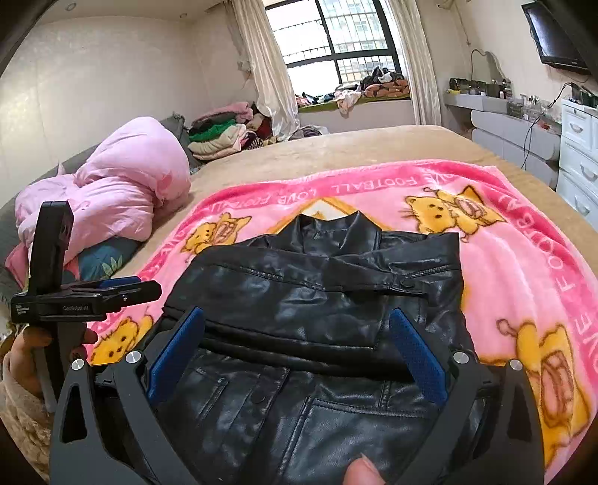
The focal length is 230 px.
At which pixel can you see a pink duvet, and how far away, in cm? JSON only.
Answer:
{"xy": [112, 194], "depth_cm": 58.1}

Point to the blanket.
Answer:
(523, 261)

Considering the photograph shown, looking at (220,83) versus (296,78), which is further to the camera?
(296,78)

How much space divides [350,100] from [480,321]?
2.809 m

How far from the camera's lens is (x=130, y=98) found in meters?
1.404

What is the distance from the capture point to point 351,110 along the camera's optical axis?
2.382m

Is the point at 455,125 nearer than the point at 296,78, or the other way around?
the point at 455,125

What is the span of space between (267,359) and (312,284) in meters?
0.114

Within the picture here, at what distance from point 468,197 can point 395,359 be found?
43.9 centimetres

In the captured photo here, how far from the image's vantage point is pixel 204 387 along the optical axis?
212 millimetres

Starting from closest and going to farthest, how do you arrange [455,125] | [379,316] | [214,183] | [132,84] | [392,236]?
[379,316]
[392,236]
[214,183]
[132,84]
[455,125]

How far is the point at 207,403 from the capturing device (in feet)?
0.633

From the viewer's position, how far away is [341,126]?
2519mm

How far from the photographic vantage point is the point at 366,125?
2435 mm

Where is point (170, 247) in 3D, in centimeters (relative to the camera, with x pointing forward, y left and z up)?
(60.0, 37.1, -0.6)

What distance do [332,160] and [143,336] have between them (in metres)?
0.912

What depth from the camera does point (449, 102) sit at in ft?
5.907

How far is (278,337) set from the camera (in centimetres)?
23.5

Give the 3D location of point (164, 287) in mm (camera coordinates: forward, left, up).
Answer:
(438, 291, -93)
